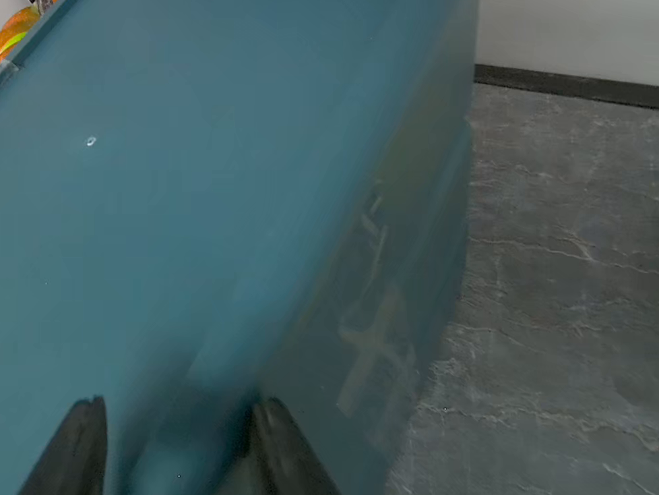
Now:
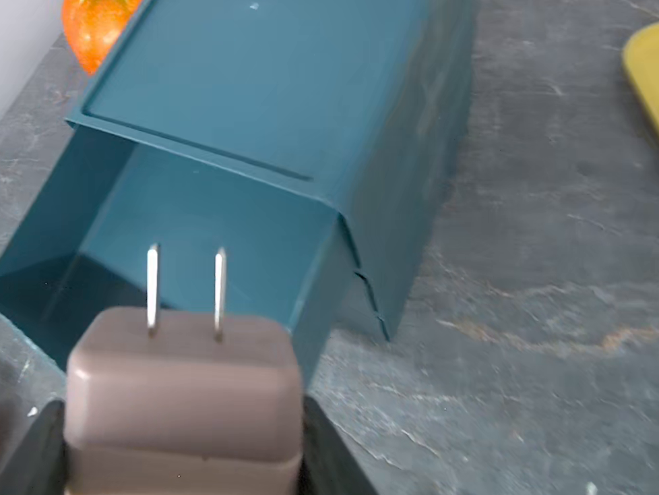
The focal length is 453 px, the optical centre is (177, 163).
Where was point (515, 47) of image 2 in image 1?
[527, 178]
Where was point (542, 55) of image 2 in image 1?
[565, 196]
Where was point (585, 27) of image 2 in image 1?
[625, 164]
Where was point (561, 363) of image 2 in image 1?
out of view
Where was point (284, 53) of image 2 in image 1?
[118, 249]
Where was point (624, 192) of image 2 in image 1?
out of view
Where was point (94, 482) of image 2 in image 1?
out of view
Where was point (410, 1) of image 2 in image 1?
[336, 202]
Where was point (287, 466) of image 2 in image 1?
out of view
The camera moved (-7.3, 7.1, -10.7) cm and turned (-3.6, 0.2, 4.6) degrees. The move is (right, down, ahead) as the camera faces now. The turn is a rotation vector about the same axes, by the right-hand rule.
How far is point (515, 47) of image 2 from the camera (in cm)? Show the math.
In image 1: (527, 178)
Lens distortion: small, but non-square pixels can throw off triangulation
Depth: about 41.9 cm
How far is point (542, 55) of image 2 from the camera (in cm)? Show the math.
In image 1: (565, 196)
Lens distortion: small, but non-square pixels can throw off triangulation
Depth: about 40.4 cm
